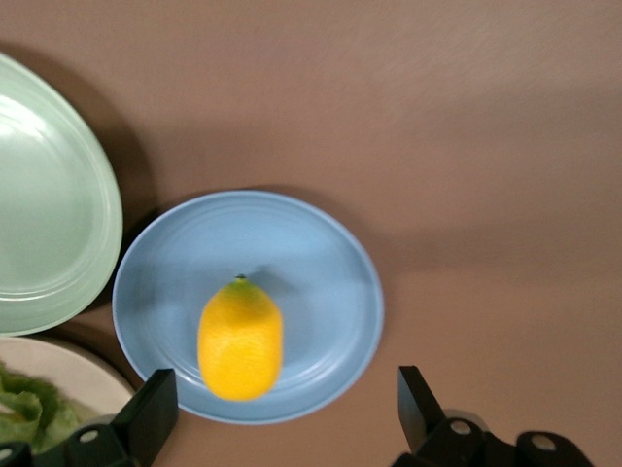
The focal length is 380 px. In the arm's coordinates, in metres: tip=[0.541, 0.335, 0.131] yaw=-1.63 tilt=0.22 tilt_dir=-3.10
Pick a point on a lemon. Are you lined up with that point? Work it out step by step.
Lemon: at (240, 326)
Where the gripper would land: (292, 261)
Error right in the picture ≈ -0.035 m
Error up in the picture ≈ -0.024 m
Picture right, in the arm's axes = (cos(yaw), sin(yaw)) = (cos(-1.63), sin(-1.63)) = (-0.059, -0.998)
Picture up, in the arm's axes = (-sin(yaw), cos(yaw)) = (0.998, -0.059)
Move = error right × picture right + error up × picture up = -0.035 × (-0.059, -0.998) + (-0.024) × (0.998, -0.059) = (-0.022, 0.036) m
Target = tip + move = (0.541, 0.335) + (-0.022, 0.036) = (0.519, 0.371) m
Length of the move = √((-0.022)² + 0.036²) = 0.042 m
Lined up (within 0.02 m)? 0.042 ≥ 0.02, so no
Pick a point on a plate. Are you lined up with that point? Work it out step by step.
Plate: at (273, 238)
Where the gripper would land: (292, 261)
Error right in the picture ≈ -0.014 m
Error up in the picture ≈ 0.019 m
Picture right, in the arm's axes = (cos(yaw), sin(yaw)) = (cos(-1.63), sin(-1.63)) = (-0.059, -0.998)
Picture up, in the arm's axes = (-sin(yaw), cos(yaw)) = (0.998, -0.059)
Move = error right × picture right + error up × picture up = -0.014 × (-0.059, -0.998) + 0.019 × (0.998, -0.059) = (0.020, 0.013) m
Target = tip + move = (0.541, 0.335) + (0.020, 0.013) = (0.561, 0.348) m
Length of the move = √(0.020² + 0.013²) = 0.024 m
Lined up (within 0.02 m)? 0.024 ≥ 0.02, so no
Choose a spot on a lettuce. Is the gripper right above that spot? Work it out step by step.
Lettuce: at (37, 417)
Where the gripper would land: (292, 261)
Error right in the picture ≈ -0.219 m
Error up in the picture ≈ -0.135 m
Picture right, in the arm's axes = (cos(yaw), sin(yaw)) = (cos(-1.63), sin(-1.63)) = (-0.059, -0.998)
Picture up, in the arm's axes = (-sin(yaw), cos(yaw)) = (0.998, -0.059)
Move = error right × picture right + error up × picture up = -0.219 × (-0.059, -0.998) + (-0.135) × (0.998, -0.059) = (-0.122, 0.227) m
Target = tip + move = (0.541, 0.335) + (-0.122, 0.227) = (0.419, 0.562) m
Length of the move = √((-0.122)² + 0.227²) = 0.258 m
Lined up (within 0.02 m)? 0.258 ≥ 0.02, so no
